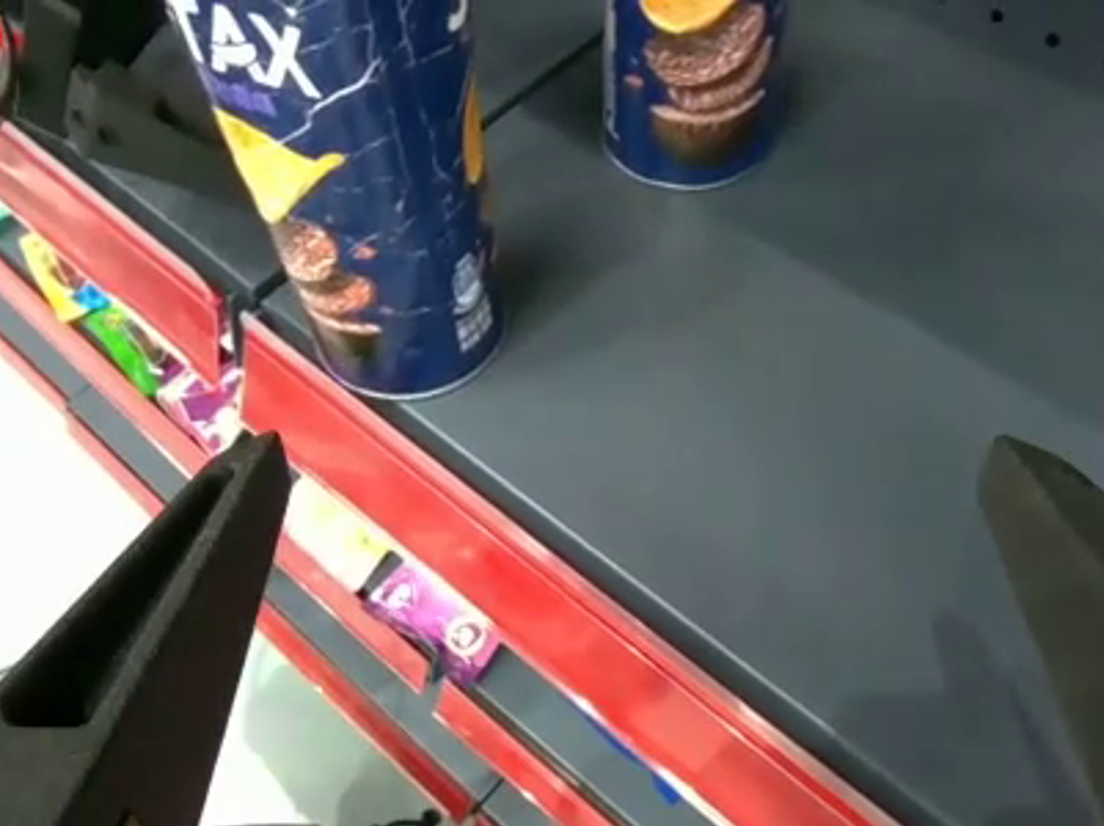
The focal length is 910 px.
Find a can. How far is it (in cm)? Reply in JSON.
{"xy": [689, 50], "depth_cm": 28.8}
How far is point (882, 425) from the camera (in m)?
0.284
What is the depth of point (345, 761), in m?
1.132
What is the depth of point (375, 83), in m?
0.196
